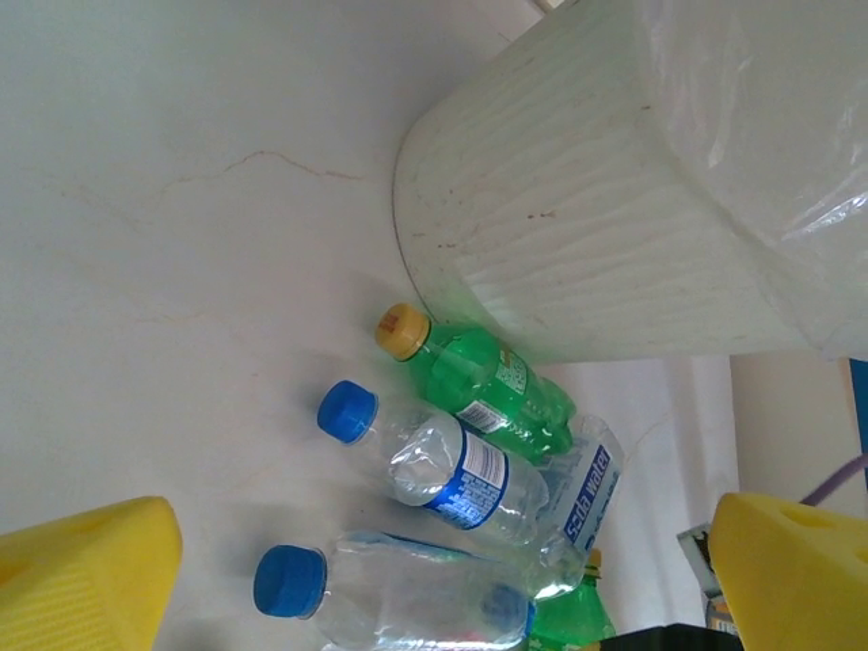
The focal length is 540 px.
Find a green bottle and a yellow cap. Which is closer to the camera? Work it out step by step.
Green bottle: pixel (571, 620), depth ≈ 36.4 cm
Yellow cap: pixel (402, 331), depth ≈ 30.3 cm
Compare the depths: 30.3 < 36.4
Closer to the camera: yellow cap
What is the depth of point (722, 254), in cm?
22.1
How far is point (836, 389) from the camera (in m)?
0.696
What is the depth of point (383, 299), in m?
0.349
